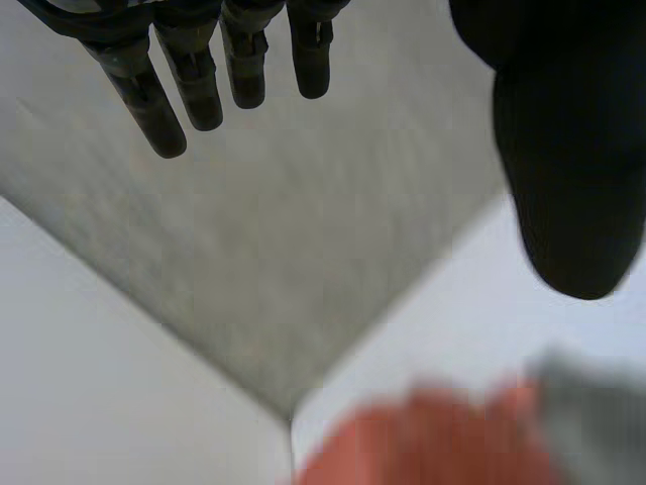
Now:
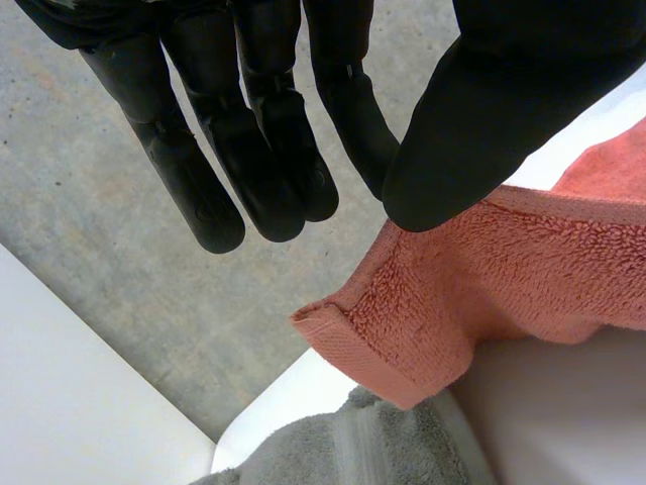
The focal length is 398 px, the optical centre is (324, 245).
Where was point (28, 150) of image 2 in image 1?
[63, 119]
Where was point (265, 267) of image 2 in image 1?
[333, 241]
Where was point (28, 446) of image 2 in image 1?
[125, 458]
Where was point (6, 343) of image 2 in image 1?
[75, 342]
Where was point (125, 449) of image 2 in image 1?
[214, 448]
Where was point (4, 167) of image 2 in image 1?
[37, 141]
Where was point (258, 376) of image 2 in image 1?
[329, 357]
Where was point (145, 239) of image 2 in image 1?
[201, 217]
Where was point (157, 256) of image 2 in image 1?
[216, 234]
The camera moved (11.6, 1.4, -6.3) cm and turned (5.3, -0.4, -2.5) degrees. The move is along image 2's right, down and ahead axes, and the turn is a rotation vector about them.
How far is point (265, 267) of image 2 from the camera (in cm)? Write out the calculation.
Same point in image 1: (333, 241)
Lens distortion: small
With the camera's turn undone = (333, 241) rotated by (-5.3, 0.4, 2.5) degrees = (335, 278)
Disparity in x = 335 − 265 = 70 px
Pixels from centre = 335 − 324 = 11 px
Depth = (focal length × move right − pixels from centre × move ahead) / disparity = (398 × 11.6 − 11 × (-6.3)) / 70 = (4616.8 − (-69.3)) / 70 = 4686.1 / 70 = 66.9 cm
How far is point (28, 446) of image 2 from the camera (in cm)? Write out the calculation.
Same point in image 1: (125, 458)
Lens distortion: small
With the camera's turn undone = (125, 458) rotated by (-5.3, 0.4, 2.5) degrees = (107, 498)
Disparity in x = 107 − 28 = 79 px
Pixels from centre = 107 − 324 = -217 px
Depth = (focal length × move right − pixels from centre × move ahead) / disparity = (398 × 11.6 − (-217) × (-6.3)) / 79 = (4616.8 − 1367.1) / 79 = 3249.7 / 79 = 41.1 cm
